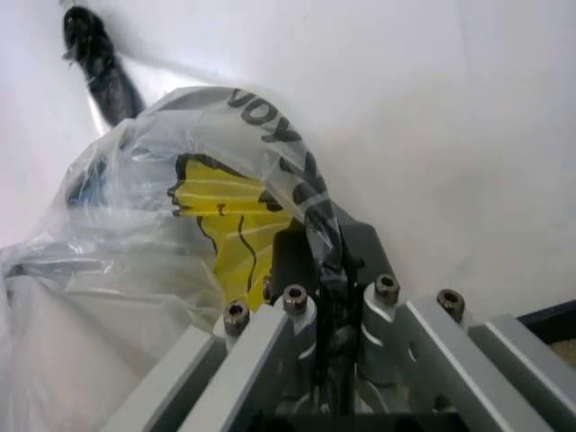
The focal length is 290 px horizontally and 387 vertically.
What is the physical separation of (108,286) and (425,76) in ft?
1.127

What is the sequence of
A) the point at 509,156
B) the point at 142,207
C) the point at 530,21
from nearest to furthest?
the point at 142,207
the point at 530,21
the point at 509,156

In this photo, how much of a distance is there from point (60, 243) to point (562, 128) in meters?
0.487

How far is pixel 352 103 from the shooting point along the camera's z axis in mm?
353

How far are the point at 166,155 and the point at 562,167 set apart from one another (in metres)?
0.444

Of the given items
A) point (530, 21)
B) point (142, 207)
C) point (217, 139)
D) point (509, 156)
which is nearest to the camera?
point (217, 139)

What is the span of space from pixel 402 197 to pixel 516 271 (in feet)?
0.625

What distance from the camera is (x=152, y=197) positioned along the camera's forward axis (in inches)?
6.33

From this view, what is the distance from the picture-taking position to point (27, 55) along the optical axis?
0.391 metres

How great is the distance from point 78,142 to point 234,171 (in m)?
0.420

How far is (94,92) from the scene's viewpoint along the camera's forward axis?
36.4cm

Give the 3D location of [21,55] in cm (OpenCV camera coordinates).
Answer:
(-36.0, -16.7, 39.2)

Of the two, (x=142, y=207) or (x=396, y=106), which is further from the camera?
(x=396, y=106)

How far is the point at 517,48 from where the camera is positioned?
30.8cm

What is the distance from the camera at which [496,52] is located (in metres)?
0.312

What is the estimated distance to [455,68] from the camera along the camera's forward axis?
12.73 inches

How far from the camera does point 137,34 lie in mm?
358

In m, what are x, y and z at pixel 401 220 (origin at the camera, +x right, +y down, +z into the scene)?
(0.162, 0.002, 0.406)

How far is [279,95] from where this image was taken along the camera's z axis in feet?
1.189

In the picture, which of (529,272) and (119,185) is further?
(529,272)

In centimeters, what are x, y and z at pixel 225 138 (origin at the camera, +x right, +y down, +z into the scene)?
(-2.8, -2.8, 13.4)

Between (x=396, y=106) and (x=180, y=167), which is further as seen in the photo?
(x=396, y=106)

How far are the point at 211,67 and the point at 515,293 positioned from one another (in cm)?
49.2
